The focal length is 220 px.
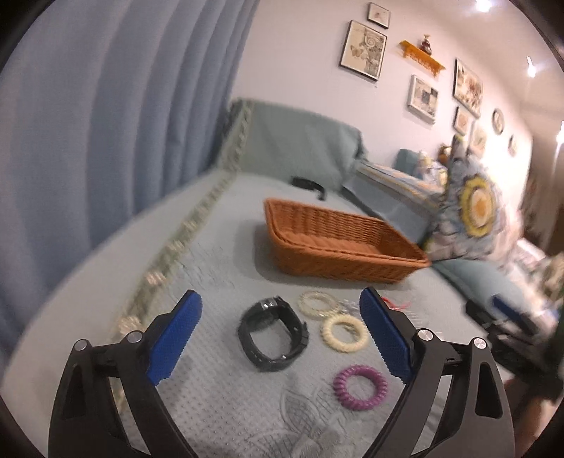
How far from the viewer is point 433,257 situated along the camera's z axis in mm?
499

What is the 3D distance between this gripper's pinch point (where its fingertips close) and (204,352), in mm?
107

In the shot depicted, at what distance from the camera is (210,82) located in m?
0.677

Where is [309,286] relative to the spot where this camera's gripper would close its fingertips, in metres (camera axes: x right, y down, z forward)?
(0.040, 0.041, 0.167)

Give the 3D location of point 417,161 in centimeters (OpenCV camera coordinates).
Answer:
(91.6, -48.0, 120.2)

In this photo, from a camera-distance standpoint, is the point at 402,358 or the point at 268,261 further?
the point at 268,261

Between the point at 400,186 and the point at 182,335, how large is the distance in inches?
35.31

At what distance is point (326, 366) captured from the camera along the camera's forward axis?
0.178m

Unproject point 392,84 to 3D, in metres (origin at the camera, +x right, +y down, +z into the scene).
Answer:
(0.809, -1.085, 1.158)

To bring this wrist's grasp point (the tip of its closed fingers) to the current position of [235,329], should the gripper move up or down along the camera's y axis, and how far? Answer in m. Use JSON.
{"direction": "down", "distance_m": 0.063}

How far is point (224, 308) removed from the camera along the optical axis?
224 millimetres

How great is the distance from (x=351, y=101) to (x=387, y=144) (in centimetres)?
41.1

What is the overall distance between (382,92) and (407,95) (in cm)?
23.8

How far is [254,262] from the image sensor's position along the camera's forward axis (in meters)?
0.323

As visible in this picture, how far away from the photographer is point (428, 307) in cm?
30.1

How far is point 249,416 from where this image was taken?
0.121 meters

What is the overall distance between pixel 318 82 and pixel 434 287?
135.1cm

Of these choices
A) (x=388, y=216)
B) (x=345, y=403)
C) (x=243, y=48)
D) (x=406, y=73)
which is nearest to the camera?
(x=345, y=403)

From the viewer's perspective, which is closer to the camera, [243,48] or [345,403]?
[345,403]

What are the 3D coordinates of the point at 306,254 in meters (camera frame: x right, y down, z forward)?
(0.031, 0.027, 0.265)

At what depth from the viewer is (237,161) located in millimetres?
1131

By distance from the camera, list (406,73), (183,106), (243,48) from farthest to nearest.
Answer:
(406,73), (243,48), (183,106)

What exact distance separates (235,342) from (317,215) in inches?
12.29

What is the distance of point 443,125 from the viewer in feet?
4.200

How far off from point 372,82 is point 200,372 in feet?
5.602

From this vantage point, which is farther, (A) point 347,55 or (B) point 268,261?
(A) point 347,55

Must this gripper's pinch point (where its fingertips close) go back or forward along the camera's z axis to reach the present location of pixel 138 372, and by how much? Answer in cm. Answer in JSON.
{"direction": "back", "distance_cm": 8.4}
